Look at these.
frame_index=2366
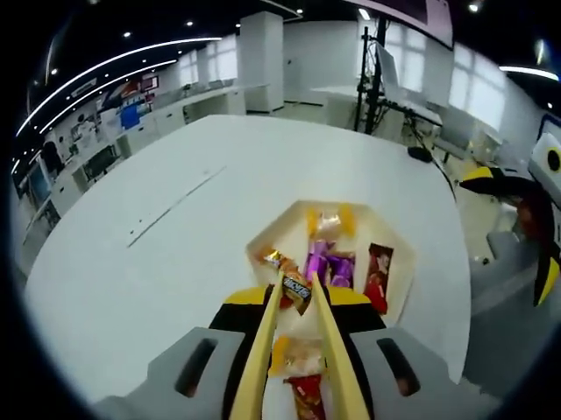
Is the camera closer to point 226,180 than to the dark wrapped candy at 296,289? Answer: No.
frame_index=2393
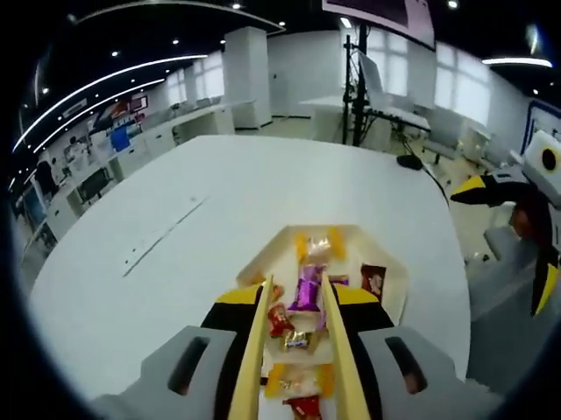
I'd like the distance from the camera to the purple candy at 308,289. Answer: Approximately 20.8 cm.
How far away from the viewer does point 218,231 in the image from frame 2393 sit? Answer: Approximately 32.8 cm.
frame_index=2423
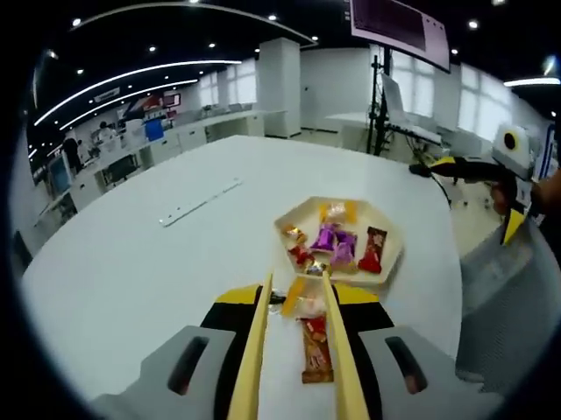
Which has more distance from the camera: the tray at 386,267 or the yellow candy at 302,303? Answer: The tray.
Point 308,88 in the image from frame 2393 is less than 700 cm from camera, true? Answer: Yes.
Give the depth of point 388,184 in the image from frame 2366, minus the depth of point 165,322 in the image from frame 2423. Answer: 20.9 cm.
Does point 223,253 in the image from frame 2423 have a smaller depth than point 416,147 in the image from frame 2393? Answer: Yes.
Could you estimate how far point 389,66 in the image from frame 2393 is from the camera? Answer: Approximately 281.5 cm.
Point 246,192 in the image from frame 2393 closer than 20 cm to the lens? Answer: No.
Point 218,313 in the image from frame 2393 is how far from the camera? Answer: Approximately 7.2 cm.
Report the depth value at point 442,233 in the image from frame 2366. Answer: Approximately 27.0 cm.
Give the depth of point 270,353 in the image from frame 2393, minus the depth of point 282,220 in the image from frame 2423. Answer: -18.3 cm.
